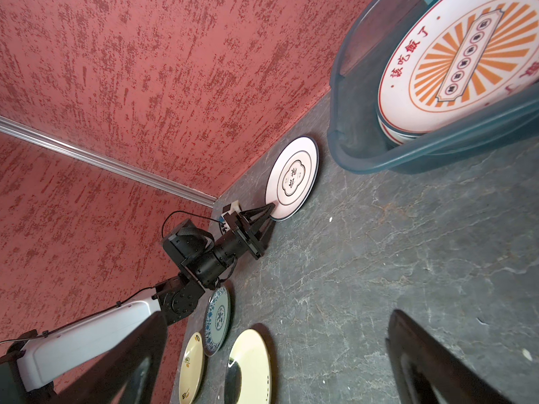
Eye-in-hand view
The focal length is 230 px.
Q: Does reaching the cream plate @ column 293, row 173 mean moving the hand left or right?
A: Right.
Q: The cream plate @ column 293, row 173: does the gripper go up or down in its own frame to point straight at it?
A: Down.
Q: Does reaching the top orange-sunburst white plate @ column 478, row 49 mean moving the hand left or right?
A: Right.
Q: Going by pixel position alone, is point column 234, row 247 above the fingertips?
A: Yes.
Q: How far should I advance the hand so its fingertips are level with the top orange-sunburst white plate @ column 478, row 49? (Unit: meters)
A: 0.195 m.
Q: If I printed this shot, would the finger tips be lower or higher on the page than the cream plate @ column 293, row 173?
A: Lower.
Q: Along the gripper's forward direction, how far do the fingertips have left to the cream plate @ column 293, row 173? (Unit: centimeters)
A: 40.3 cm.
